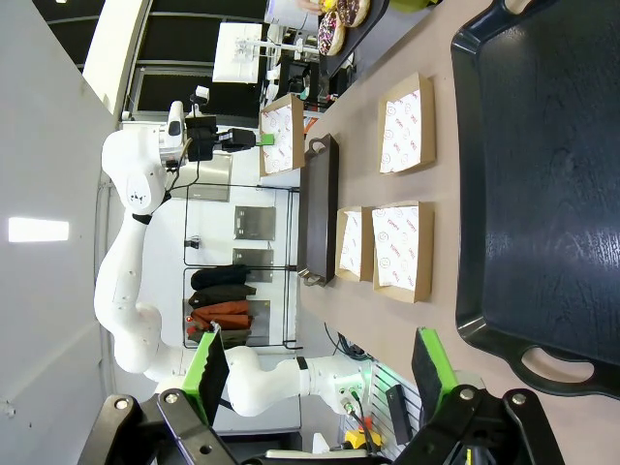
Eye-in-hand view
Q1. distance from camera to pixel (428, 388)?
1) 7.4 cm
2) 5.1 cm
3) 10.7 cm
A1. 3

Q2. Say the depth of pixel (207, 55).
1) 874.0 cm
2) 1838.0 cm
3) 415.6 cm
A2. 3

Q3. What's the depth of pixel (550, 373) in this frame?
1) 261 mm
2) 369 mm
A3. 1

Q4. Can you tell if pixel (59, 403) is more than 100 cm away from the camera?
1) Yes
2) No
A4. 1

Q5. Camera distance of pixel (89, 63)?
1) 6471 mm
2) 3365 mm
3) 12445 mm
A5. 2

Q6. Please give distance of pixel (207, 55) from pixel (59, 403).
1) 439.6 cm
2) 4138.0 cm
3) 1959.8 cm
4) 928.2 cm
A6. 1

